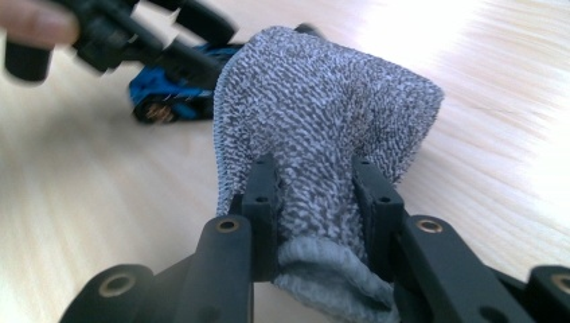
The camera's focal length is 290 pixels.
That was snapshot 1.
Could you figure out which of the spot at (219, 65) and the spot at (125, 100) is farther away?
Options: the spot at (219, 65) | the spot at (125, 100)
the spot at (125, 100)

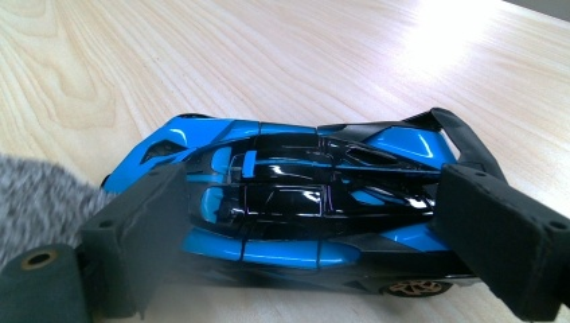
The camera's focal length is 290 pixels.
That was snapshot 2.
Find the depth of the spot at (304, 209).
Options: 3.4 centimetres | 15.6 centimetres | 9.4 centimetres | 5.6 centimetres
9.4 centimetres

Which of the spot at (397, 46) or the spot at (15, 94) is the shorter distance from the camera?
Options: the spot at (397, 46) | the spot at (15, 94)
the spot at (15, 94)

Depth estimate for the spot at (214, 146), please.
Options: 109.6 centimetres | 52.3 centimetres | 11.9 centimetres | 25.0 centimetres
11.9 centimetres

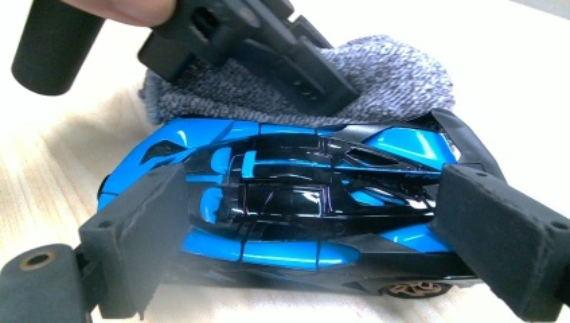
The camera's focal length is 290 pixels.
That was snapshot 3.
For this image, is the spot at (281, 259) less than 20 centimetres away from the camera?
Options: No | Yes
Yes

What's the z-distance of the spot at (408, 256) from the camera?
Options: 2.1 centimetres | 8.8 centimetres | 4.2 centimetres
8.8 centimetres

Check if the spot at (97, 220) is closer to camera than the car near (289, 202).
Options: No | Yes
Yes

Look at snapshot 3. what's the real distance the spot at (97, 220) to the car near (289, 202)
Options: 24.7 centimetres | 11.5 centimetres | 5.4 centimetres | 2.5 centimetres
5.4 centimetres

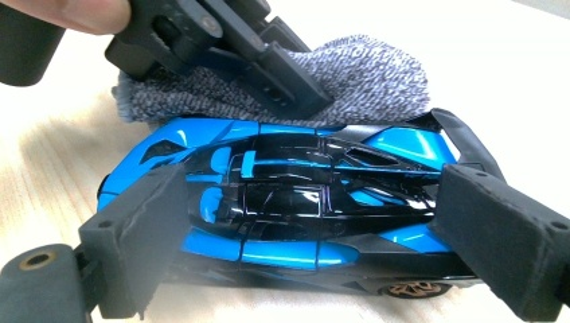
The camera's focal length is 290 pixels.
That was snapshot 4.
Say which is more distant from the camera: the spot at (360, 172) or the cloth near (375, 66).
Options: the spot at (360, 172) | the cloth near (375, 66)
the cloth near (375, 66)

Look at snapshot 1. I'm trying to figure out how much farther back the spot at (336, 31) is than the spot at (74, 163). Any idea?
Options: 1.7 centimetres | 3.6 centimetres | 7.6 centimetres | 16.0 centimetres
7.6 centimetres

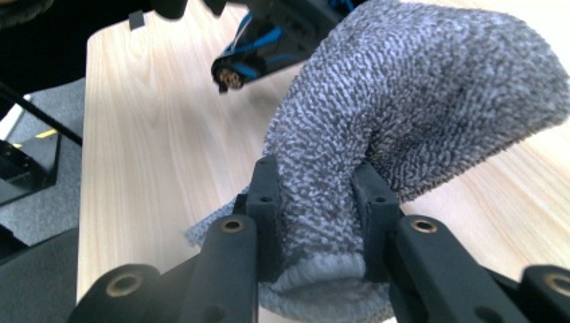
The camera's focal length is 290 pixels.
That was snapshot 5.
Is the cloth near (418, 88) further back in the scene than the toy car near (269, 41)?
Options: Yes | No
No

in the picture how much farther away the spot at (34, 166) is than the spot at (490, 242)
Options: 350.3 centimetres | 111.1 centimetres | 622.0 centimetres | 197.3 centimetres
111.1 centimetres

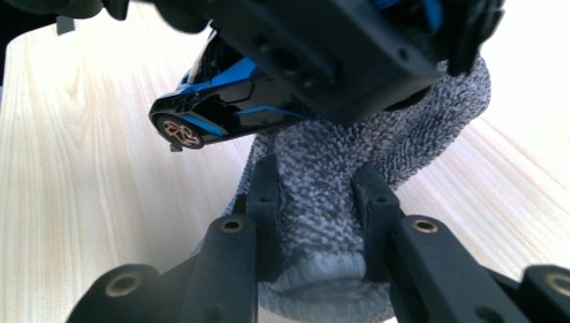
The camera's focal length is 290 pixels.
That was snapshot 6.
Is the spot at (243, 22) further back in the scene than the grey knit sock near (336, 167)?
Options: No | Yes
No

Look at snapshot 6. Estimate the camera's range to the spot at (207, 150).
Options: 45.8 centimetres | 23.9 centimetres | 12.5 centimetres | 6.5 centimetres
23.9 centimetres

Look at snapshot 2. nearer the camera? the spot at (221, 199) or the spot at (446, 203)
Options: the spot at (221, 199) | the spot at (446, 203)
the spot at (446, 203)

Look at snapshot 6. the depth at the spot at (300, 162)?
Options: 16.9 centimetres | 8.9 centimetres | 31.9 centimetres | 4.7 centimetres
8.9 centimetres

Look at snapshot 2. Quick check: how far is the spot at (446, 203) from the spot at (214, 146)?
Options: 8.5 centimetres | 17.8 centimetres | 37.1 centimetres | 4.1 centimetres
8.5 centimetres

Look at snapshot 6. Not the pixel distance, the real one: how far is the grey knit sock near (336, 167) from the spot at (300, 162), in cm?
1.1 centimetres

